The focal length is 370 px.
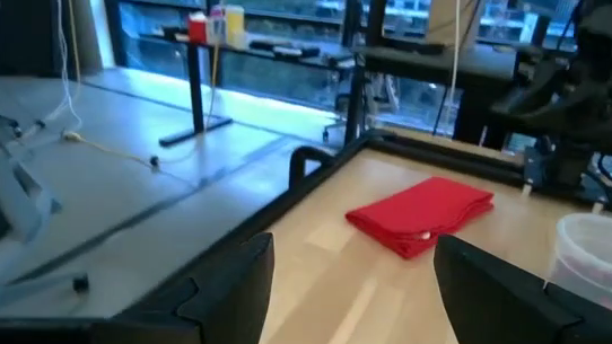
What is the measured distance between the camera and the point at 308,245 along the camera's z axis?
1.497 feet

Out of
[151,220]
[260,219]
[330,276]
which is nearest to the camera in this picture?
[330,276]

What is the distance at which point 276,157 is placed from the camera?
272.3cm

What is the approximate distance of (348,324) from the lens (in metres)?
0.346

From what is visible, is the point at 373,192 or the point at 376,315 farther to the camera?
the point at 373,192

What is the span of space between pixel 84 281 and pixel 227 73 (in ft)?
9.803

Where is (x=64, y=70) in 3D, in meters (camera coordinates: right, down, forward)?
(-2.334, -0.982, 3.675)

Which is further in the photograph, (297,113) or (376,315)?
(297,113)

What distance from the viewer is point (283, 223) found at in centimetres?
49.5

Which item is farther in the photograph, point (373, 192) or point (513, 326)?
point (373, 192)

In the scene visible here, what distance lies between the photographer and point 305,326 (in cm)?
34.2

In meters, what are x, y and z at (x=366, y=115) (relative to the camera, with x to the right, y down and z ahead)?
(0.435, -0.402, 2.621)

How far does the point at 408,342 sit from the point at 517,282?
0.300 metres

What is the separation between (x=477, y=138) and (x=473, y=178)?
350mm

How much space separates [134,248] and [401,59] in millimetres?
1430

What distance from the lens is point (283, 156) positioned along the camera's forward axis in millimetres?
2752

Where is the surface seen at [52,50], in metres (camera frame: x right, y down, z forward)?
(-2.347, -1.128, 3.527)

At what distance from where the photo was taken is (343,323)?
1.140 ft

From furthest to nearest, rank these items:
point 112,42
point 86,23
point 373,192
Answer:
1. point 112,42
2. point 86,23
3. point 373,192

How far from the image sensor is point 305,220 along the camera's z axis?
507 mm

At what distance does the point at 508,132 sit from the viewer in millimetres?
910

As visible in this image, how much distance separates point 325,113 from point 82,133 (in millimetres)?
2103

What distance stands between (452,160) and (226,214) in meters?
1.513
